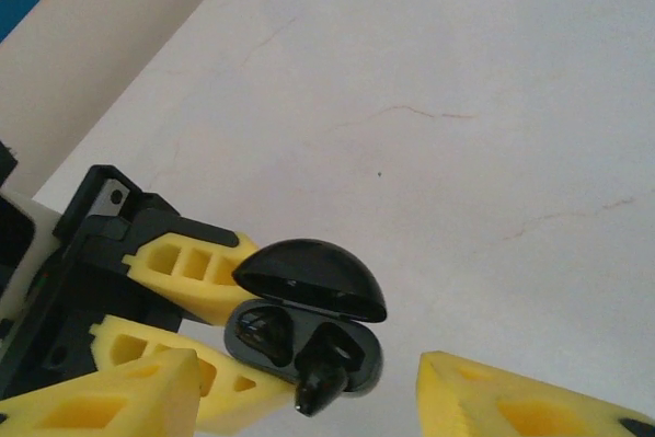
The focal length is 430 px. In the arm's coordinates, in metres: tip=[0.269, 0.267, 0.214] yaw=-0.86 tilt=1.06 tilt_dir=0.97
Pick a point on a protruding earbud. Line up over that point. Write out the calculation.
Protruding earbud: pixel (321, 381)
Where the gripper would land: (349, 389)
Gap right in the picture ≈ -0.006 m
Gap up in the picture ≈ 0.001 m
Picture right, in the arm's axes = (cos(yaw), sin(yaw)) = (cos(-0.86), sin(-0.86)) = (0.652, -0.758)
Picture up, in the arm's axes = (-sin(yaw), cos(yaw)) = (0.758, 0.652)
Move = gap right × picture right + gap up × picture up = -0.006 × (0.652, -0.758) + 0.001 × (0.758, 0.652) = (-0.003, 0.005) m
New position = tip + move = (0.269, 0.267) + (-0.003, 0.005) = (0.266, 0.272) m
Length of the move = √((-0.003)² + 0.005²) = 0.006 m
Lined up to begin with (within 0.02 m)? 0.006 < 0.02, so yes
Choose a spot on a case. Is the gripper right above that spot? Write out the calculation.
Case: pixel (365, 354)
Where the gripper would land: (349, 389)
Gap right in the picture ≈ 0.004 m
Gap up in the picture ≈ 0.010 m
Picture right, in the arm's axes = (cos(yaw), sin(yaw)) = (cos(-0.86), sin(-0.86)) = (0.652, -0.758)
Picture up, in the arm's axes = (-sin(yaw), cos(yaw)) = (0.758, 0.652)
Move = gap right × picture right + gap up × picture up = 0.004 × (0.652, -0.758) + 0.010 × (0.758, 0.652) = (0.010, 0.003) m
New position = tip + move = (0.269, 0.267) + (0.010, 0.003) = (0.279, 0.270) m
Length of the move = √(0.010² + 0.003²) = 0.010 m
Lined up (within 0.02 m)? 0.010 < 0.02, so yes
